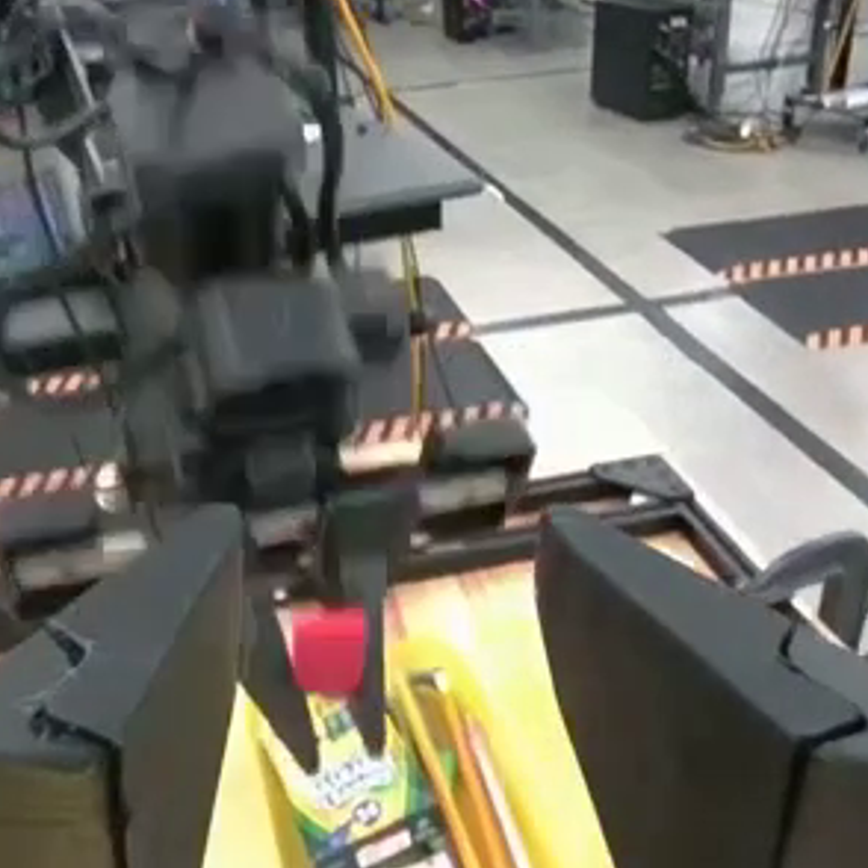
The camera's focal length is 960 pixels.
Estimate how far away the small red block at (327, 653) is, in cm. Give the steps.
Actual span ≈ 2.5 cm
Endpoints: (327, 609), (327, 695)
Span in pixels = 695 - 609 = 86 px
Distance from the camera = focal length * actual span / span in pixels = 960 * 2.5 / 86 = 27.9 cm
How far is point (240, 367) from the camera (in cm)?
28.8
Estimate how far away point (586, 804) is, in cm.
52.1
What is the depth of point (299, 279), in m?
0.30
